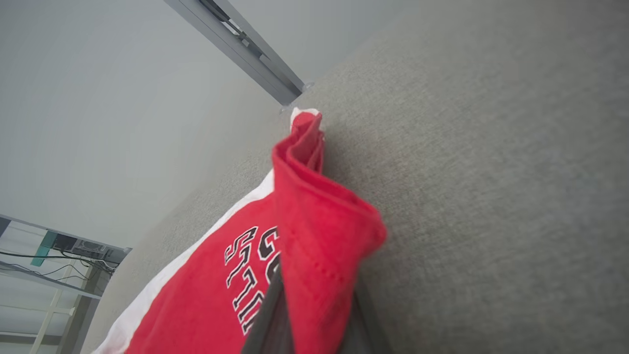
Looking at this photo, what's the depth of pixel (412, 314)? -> It's 8.9 centimeters away.
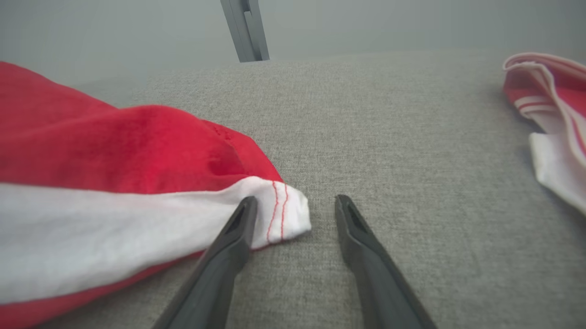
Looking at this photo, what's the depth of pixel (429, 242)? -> It's 8.7 centimeters away.
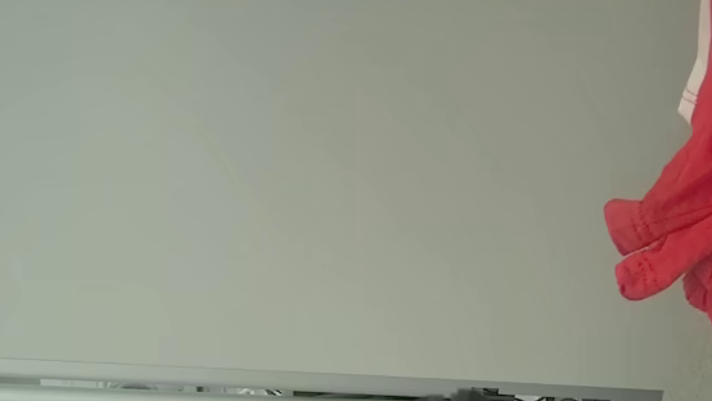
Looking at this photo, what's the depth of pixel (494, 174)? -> It's 55.7 centimeters away.
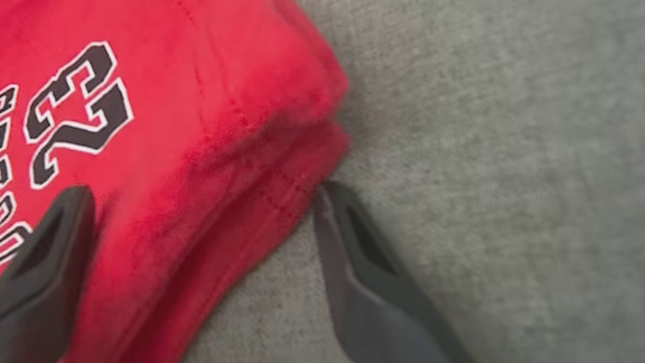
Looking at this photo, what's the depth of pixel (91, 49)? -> It's 13.1 centimeters away.
